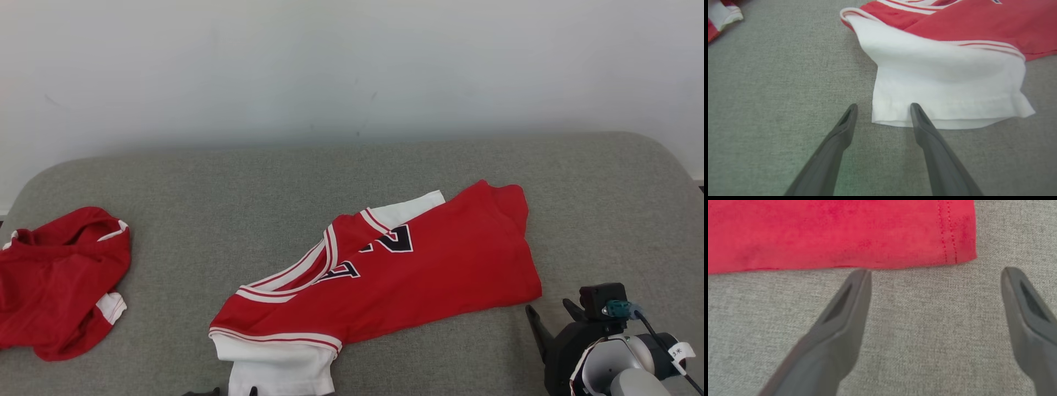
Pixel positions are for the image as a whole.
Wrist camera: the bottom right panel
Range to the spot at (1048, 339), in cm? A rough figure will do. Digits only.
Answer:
8
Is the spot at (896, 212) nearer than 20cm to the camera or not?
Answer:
Yes
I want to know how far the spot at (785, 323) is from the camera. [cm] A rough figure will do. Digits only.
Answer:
17
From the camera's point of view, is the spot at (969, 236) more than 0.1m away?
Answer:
Yes
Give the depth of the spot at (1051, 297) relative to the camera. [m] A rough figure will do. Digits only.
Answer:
0.15
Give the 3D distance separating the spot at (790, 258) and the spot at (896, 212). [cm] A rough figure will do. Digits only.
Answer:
6
